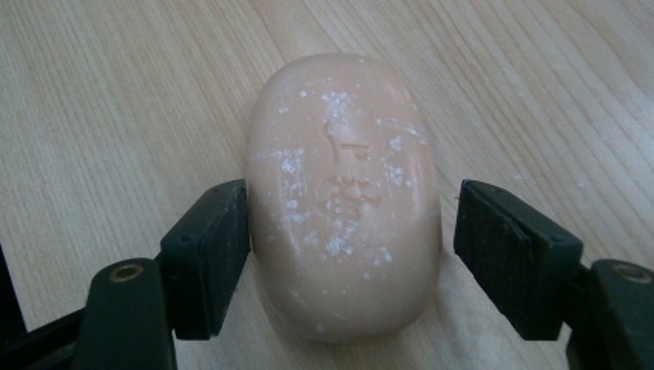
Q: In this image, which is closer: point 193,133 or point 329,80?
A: point 329,80
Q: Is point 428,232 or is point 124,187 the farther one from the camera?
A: point 124,187
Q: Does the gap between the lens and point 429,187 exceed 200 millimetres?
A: no
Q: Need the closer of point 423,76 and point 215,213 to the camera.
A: point 215,213
